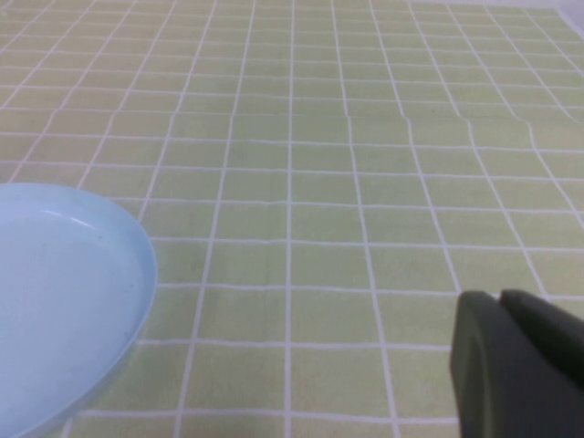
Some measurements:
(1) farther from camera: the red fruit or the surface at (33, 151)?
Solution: not in view
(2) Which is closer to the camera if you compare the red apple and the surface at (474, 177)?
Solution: no red apple in this image
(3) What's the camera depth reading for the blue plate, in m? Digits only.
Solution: 0.337
